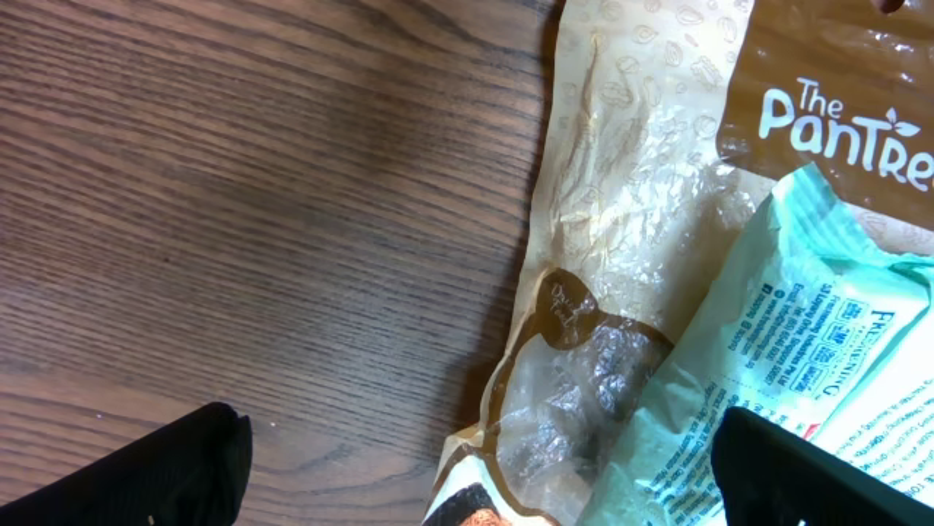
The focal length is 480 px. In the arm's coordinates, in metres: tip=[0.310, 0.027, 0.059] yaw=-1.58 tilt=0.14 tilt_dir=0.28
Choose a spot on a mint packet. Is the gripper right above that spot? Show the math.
Mint packet: at (815, 304)
Spot straight below the gripper: (474, 300)
Gap right in the picture ≈ 0.066 m
Gap up in the picture ≈ 0.029 m
Picture right, in the arm's axes = (cos(yaw), sin(yaw)) = (cos(-1.58), sin(-1.58)) = (-0.009, -1.000)
Picture up, in the arm's axes = (-sin(yaw), cos(yaw)) = (1.000, -0.009)
Move = gap right * picture right + gap up * picture up = 0.066 * (-0.009, -1.000) + 0.029 * (1.000, -0.009) = (0.028, -0.066) m
New position = tip + move = (0.310, 0.027) + (0.028, -0.066) = (0.338, -0.039) m
Length of the move = sqrt(0.028^2 + (-0.066)^2) = 0.072 m
Lined up (within 0.02 m)? 0.072 >= 0.02, so no
